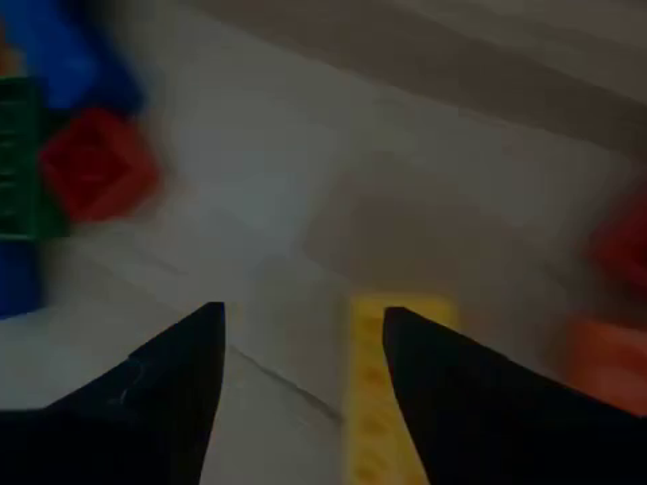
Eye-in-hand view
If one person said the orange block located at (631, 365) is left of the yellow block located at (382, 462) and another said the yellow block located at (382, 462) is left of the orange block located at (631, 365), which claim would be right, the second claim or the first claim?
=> the second claim
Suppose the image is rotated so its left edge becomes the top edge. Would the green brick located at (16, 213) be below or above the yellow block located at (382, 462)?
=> above
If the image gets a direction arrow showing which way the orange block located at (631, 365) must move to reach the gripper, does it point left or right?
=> left
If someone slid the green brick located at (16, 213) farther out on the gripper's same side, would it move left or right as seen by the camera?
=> left
